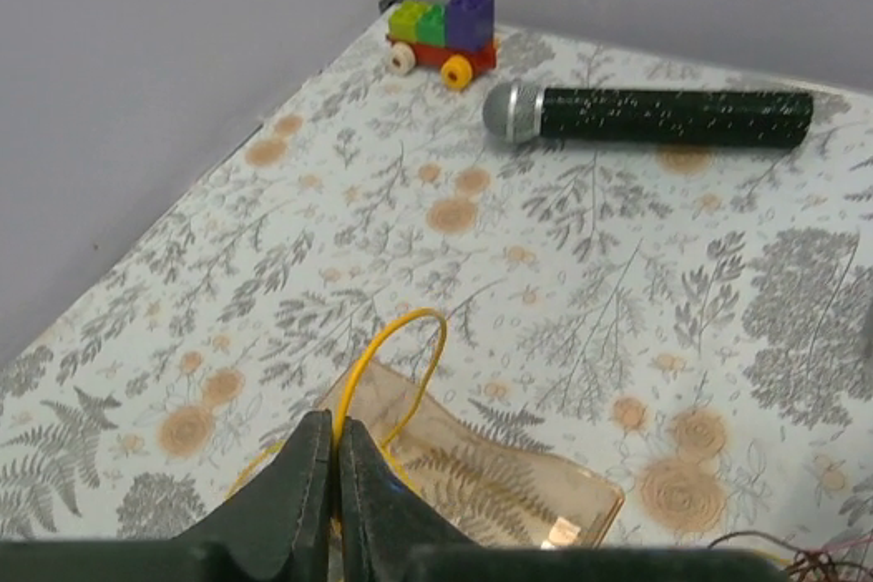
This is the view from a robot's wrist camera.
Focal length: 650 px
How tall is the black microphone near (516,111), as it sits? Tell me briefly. The black microphone near (516,111) rises 1.8 inches from the work surface.
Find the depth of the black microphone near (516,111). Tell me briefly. The estimated depth of the black microphone near (516,111) from the camera is 19.9 inches.
